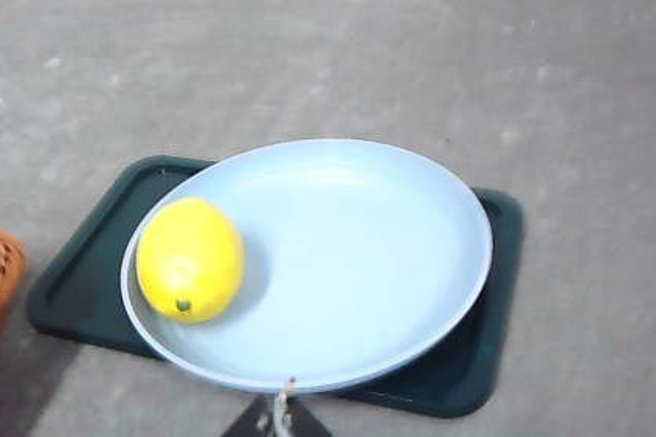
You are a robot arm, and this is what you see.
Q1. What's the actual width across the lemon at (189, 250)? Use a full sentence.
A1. For the lemon at (189, 250), the width is 5.4 cm.

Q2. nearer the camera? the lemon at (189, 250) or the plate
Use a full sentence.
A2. Between the plate and the lemon at (189, 250), the nearer to the camera turns out to be the lemon.

